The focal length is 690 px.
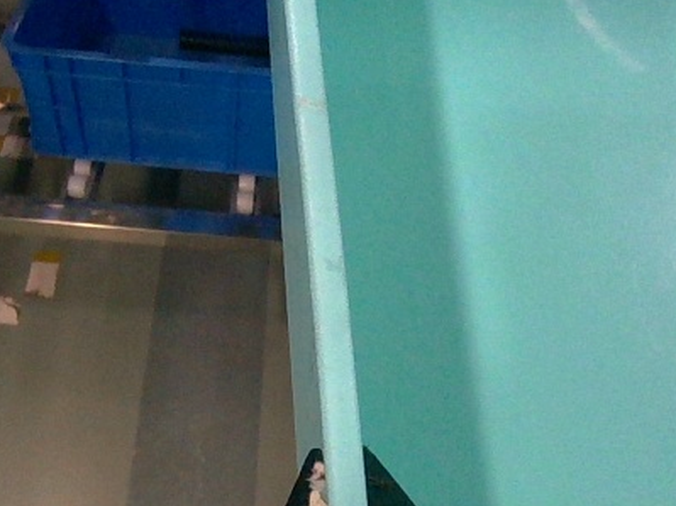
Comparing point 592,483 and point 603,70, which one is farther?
point 603,70

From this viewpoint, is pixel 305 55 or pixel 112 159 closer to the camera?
pixel 305 55

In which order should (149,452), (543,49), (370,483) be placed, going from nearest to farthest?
(370,483)
(543,49)
(149,452)

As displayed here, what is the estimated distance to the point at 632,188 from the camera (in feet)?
0.649

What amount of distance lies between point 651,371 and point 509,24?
0.345 feet

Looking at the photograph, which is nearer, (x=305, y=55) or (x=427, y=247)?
(x=305, y=55)

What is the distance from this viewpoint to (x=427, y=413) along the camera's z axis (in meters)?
0.169

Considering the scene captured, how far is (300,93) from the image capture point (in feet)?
0.288

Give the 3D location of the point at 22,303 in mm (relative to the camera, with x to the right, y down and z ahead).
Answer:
(-491, 78, 1032)

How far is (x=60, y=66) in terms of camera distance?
0.822 meters

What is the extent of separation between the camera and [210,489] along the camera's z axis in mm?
938

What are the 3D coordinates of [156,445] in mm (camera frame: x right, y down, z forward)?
(-260, 277, 948)

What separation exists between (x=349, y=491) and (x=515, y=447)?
105mm

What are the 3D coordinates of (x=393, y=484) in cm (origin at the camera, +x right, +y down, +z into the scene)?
(0.7, 2.8, 8.2)

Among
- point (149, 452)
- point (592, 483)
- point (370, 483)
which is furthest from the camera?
point (149, 452)

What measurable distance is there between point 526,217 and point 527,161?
1.7 centimetres

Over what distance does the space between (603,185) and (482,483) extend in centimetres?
8.9

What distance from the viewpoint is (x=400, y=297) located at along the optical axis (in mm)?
180

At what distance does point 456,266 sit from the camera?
7.30 inches

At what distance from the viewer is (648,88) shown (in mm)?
210

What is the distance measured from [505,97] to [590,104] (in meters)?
0.024

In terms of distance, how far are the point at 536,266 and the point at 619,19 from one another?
0.083 metres

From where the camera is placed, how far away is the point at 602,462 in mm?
171
